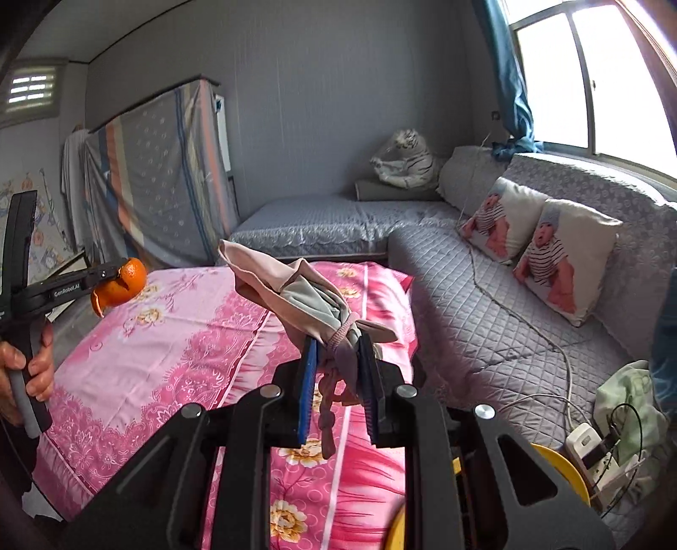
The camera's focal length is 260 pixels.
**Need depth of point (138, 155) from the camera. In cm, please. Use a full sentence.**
The distance from the camera to point (138, 155) is 152.7 cm.

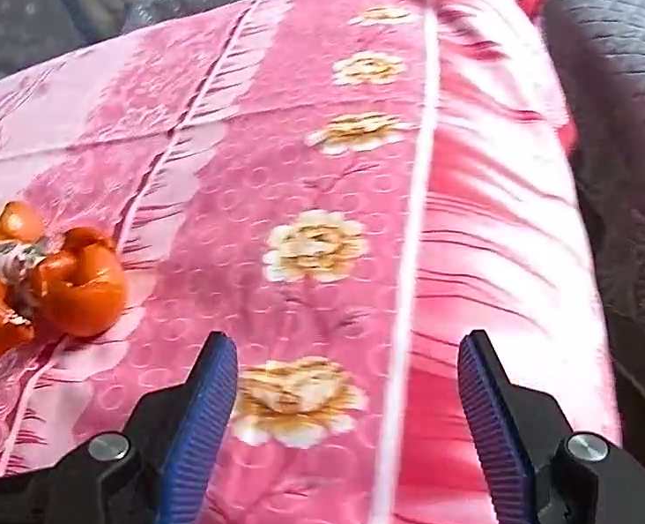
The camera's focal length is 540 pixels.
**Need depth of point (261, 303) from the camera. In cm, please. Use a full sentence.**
The distance from the camera to point (261, 303) is 24.0 cm.

